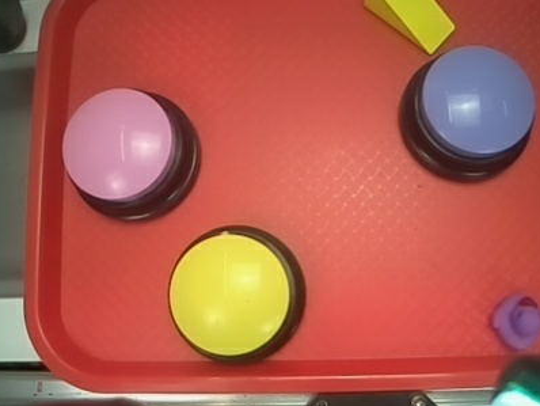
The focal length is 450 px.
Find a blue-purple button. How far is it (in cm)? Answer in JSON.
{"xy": [468, 105], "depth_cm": 26.7}
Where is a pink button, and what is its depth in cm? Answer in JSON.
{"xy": [122, 145], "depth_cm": 26.8}
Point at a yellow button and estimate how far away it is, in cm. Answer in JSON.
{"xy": [232, 292], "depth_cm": 25.6}
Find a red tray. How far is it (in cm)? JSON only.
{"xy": [326, 15], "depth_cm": 31.0}
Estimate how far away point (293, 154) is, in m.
0.30
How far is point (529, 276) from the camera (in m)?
0.30
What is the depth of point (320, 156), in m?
0.30
